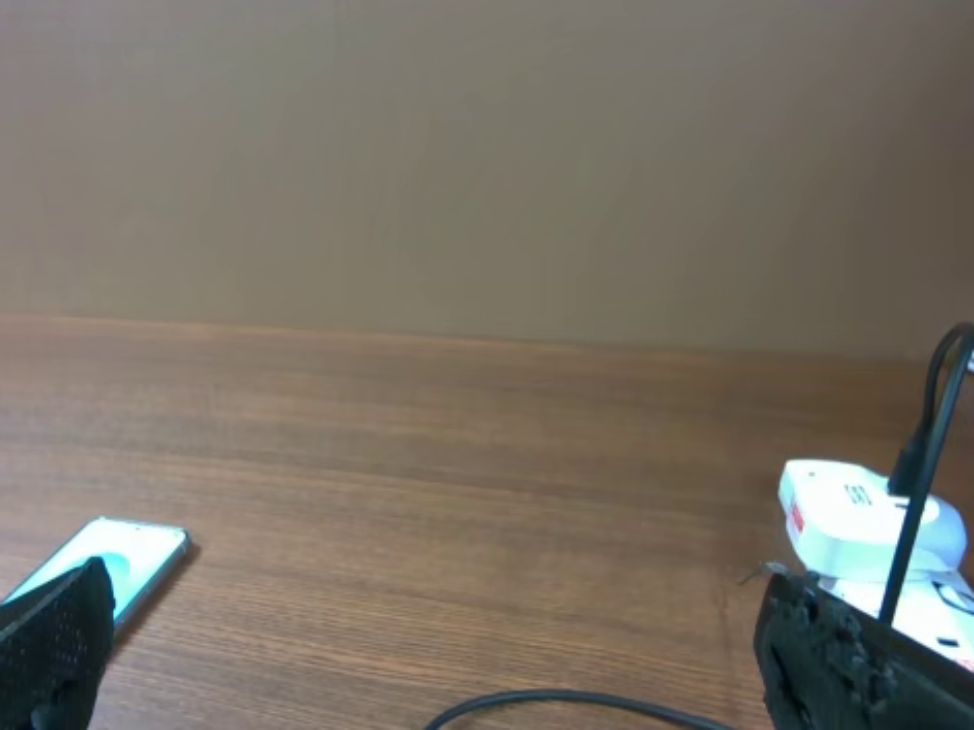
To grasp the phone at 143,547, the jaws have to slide left.
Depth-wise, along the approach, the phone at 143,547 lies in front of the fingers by 22.3 centimetres.
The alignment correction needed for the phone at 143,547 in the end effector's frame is 16.7 centimetres to the left and 18.2 centimetres down.
